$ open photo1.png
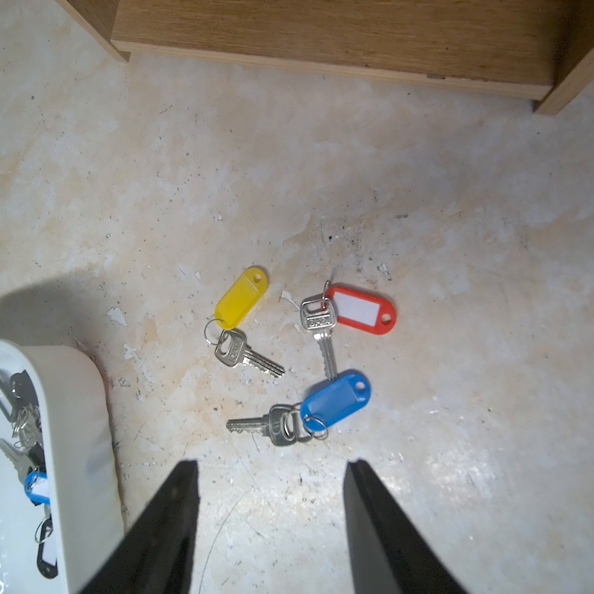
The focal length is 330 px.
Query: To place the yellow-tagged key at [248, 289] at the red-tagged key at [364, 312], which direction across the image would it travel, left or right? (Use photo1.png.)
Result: right
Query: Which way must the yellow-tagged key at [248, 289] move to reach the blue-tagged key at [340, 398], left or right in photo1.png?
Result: right
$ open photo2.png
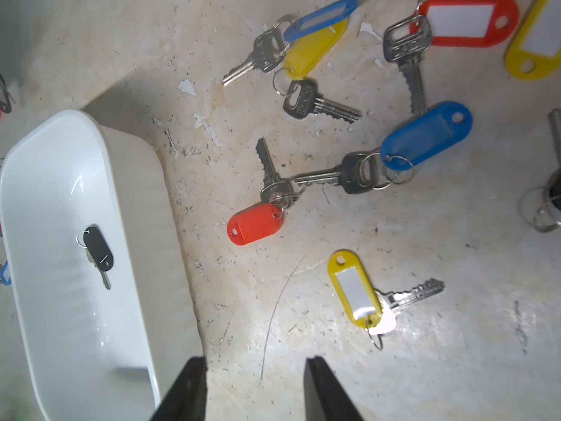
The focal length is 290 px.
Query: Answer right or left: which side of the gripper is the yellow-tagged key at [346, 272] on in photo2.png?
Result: right
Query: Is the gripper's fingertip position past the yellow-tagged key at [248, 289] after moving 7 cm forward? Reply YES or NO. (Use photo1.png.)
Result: NO
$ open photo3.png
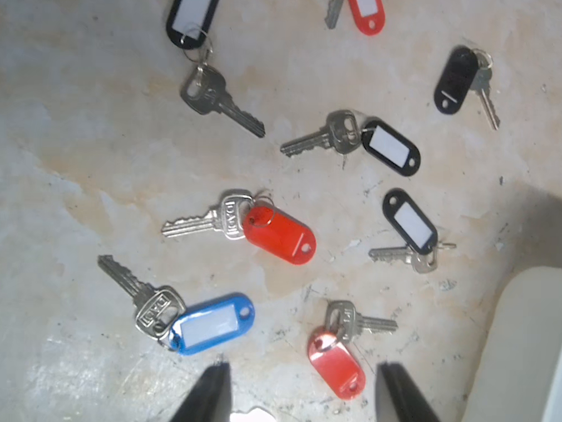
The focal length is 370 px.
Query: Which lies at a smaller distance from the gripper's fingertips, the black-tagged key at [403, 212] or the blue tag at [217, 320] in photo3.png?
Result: blue tag
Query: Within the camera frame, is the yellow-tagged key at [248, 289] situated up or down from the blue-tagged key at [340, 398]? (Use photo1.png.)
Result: up
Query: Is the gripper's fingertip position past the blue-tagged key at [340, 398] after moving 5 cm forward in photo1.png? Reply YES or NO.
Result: NO
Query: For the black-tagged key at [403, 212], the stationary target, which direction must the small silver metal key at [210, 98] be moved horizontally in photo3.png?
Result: right
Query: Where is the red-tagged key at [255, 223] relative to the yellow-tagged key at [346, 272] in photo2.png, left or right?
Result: left
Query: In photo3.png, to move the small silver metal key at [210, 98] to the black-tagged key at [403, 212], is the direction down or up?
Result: down
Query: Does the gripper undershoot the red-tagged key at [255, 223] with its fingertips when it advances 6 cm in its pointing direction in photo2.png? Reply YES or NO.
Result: YES
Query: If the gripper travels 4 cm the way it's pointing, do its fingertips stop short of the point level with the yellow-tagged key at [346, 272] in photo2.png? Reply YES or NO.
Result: YES
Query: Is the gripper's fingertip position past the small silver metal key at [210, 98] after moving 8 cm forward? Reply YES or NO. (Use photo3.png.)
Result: NO
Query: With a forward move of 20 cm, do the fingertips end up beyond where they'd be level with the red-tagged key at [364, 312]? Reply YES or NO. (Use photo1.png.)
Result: YES
